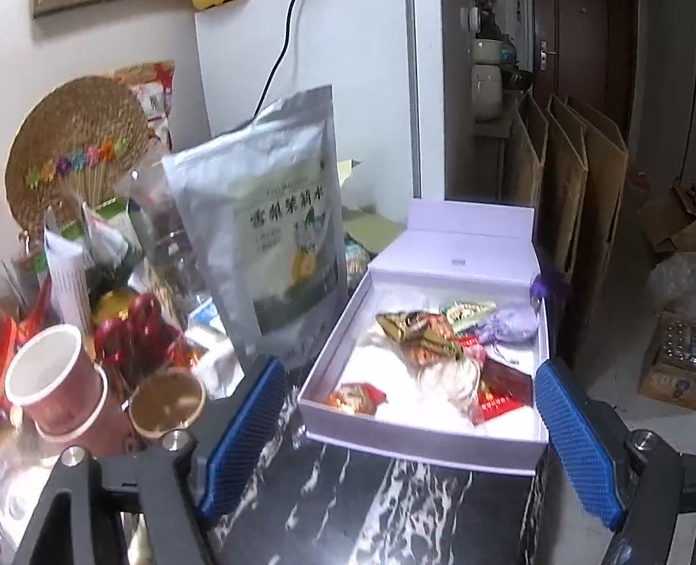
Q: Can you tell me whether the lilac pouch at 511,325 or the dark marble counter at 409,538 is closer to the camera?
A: the dark marble counter
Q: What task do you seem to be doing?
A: Packing or unpacking a gift box
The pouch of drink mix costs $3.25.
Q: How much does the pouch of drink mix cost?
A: The pouch of drink mix costs $3.25.
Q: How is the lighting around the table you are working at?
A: The table area is brightly lit, with the inside of the box looking almost washed out.
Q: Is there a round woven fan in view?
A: Yes, a round woven fan is leaning against the wall.
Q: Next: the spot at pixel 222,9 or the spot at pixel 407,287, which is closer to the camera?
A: the spot at pixel 407,287
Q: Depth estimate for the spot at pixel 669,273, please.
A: about 1.188 meters
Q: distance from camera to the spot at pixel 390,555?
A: about 0.263 meters
